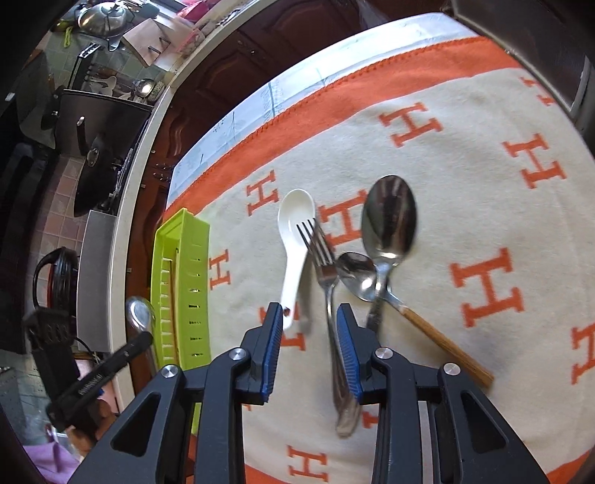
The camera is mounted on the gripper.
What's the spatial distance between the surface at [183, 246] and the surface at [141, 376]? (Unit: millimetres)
That's roughly 401 mm.
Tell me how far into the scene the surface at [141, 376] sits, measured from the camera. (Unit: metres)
The surface at [141, 376] sits about 0.378 m away.
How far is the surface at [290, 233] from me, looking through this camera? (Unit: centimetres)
Close to 21.1 cm.
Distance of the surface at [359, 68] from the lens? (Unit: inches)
I'd say 8.3 in.
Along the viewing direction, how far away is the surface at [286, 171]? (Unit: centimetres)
Around 23.8 cm.
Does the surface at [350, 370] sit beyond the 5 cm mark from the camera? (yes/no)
Yes
